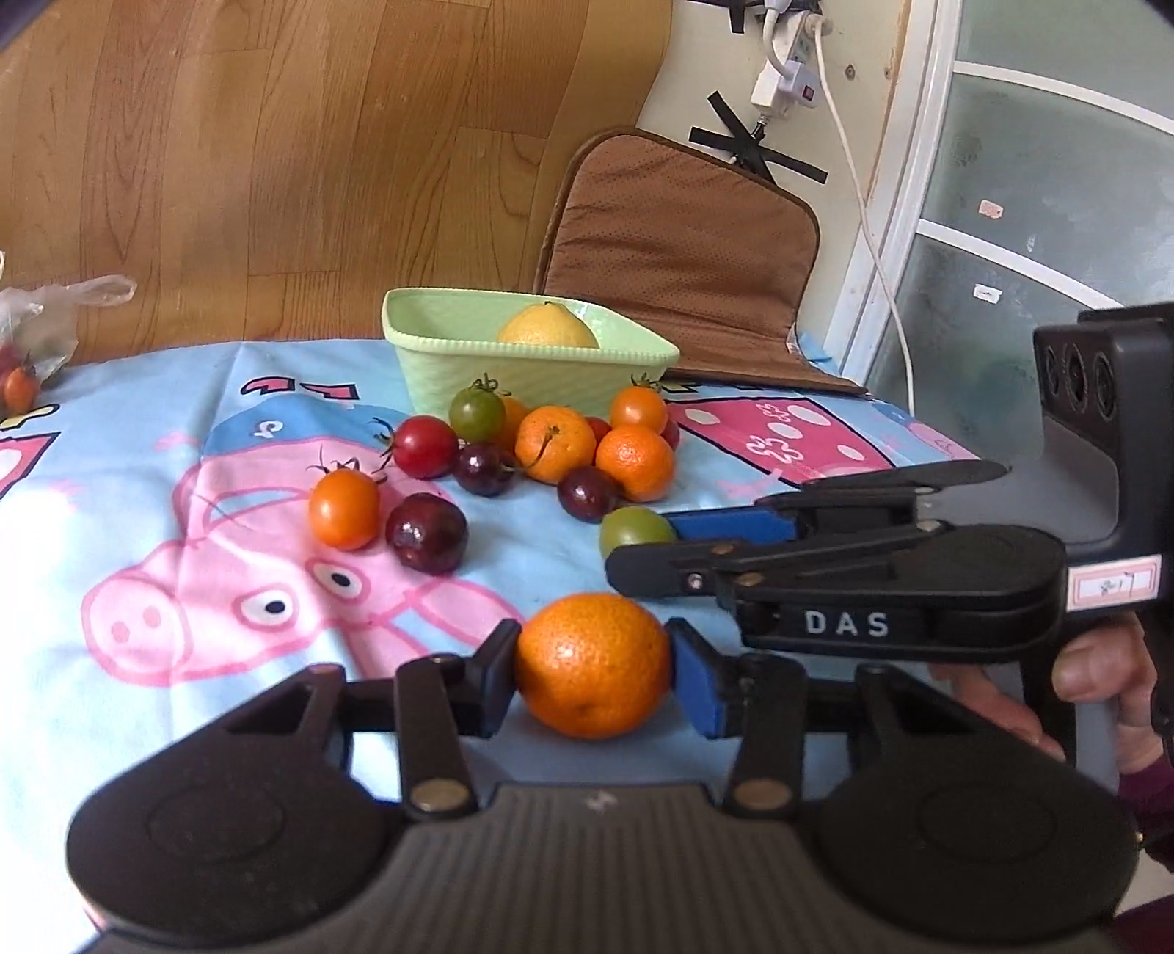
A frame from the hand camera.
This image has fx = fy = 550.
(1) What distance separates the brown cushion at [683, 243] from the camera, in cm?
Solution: 53.8 centimetres
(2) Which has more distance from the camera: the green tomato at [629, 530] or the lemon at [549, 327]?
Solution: the lemon
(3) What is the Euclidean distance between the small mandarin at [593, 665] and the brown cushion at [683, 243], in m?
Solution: 0.531 metres
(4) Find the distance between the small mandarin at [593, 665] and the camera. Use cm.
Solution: 12.2 centimetres
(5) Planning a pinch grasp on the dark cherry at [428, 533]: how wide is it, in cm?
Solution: 3.0 centimetres
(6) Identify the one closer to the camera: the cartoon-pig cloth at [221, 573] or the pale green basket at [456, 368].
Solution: the cartoon-pig cloth
